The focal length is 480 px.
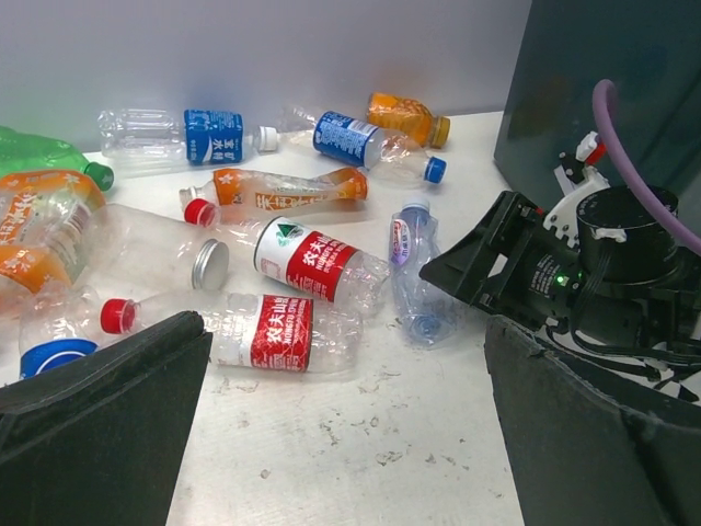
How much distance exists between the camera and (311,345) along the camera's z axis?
1.330 feet

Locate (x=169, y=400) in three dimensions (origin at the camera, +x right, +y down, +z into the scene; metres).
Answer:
(-0.046, 0.035, 0.120)

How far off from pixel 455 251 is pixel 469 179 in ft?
0.794

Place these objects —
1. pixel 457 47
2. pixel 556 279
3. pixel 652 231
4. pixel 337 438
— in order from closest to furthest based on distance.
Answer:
pixel 652 231, pixel 556 279, pixel 337 438, pixel 457 47

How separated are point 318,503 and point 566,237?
28.9 cm

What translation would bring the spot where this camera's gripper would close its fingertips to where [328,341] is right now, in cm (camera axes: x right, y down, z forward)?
(-1.8, 5.0, 26.9)

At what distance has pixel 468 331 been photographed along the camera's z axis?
0.475 meters

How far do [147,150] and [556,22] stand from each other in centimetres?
48.8

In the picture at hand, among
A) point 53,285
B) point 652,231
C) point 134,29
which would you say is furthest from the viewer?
point 134,29

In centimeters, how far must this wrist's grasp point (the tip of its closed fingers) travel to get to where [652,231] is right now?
21.2

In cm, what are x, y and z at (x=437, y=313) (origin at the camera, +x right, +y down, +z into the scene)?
(8.9, 5.2, 48.4)

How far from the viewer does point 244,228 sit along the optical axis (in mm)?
493

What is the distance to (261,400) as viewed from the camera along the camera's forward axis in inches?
16.37

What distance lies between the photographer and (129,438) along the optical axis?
101 mm

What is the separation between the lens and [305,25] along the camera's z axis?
0.576 metres

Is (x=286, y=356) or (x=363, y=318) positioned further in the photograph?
(x=363, y=318)

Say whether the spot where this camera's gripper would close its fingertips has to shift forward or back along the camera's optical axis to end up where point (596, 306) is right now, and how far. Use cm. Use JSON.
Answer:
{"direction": "forward", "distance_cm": 17.3}

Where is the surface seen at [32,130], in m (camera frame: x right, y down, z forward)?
(-0.390, -0.161, 0.584)

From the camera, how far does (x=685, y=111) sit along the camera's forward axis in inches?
13.78

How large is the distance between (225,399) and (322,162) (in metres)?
0.346

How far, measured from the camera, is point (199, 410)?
407 millimetres

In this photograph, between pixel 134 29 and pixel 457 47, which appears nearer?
pixel 134 29

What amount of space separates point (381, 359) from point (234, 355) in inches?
5.39

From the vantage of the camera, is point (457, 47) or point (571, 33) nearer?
point (571, 33)

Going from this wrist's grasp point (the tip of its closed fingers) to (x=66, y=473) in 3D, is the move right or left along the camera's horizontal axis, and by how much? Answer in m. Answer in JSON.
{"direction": "left", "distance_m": 0.046}

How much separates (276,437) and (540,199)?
39.7 cm

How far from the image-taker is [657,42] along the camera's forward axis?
0.362 metres
